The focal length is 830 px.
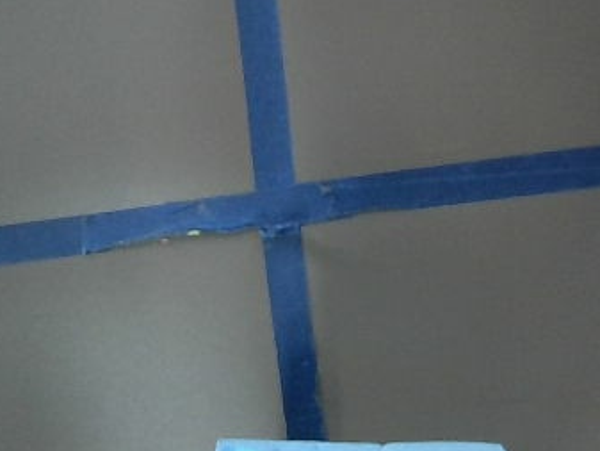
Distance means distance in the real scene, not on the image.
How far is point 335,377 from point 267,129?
64 mm

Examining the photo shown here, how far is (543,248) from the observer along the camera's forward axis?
0.200 meters

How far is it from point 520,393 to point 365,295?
4.5 centimetres

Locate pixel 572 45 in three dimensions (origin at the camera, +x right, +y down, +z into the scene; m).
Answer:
(0.064, -0.042, 0.197)

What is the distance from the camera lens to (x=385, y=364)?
0.205 metres

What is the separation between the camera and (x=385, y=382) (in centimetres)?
20.5

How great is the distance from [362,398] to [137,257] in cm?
6.6

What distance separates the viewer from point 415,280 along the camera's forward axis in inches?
7.99

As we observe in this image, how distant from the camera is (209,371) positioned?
0.208 meters

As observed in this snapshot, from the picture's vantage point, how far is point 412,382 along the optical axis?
0.671 feet

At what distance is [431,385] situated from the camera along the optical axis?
0.204m

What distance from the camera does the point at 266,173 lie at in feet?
0.669

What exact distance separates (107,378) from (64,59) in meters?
0.080

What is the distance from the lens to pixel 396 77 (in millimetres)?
200

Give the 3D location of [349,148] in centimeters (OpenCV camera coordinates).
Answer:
(1.2, -1.9, 20.2)

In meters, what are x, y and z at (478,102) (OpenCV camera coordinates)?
(0.042, -0.029, 0.199)

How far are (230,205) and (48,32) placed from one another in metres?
0.061

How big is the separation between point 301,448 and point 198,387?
58 millimetres
